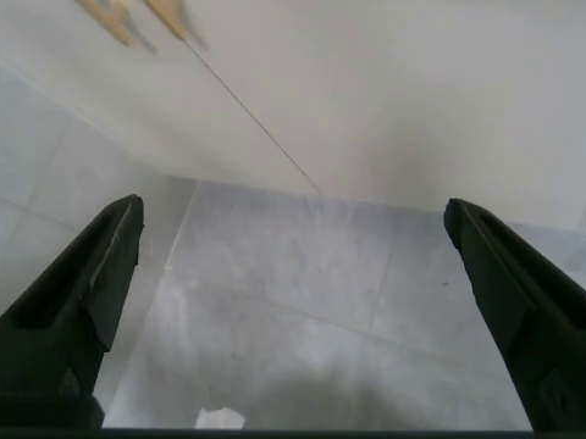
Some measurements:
which one closer to camera, the surface at x=202, y=228 or the surface at x=536, y=132? -> the surface at x=536, y=132
From the surface at x=137, y=98, how far is the surface at x=536, y=132? -> about 46.2 cm
Estimate how far the surface at x=202, y=228 lies from the surface at x=0, y=229 in the physical scene. -> about 46.3 cm
Please report how much more distance separates the camera from the surface at x=0, y=229 than from the surface at x=54, y=70. -> about 12.4 cm
How far does the surface at x=104, y=111 lie from the point of view of this shot? -> about 62.1 cm
Quick one: depth of the surface at x=366, y=116? -> about 40.3 cm
Does the surface at x=137, y=98 sit beyond the 70 cm mark from the camera? -> no
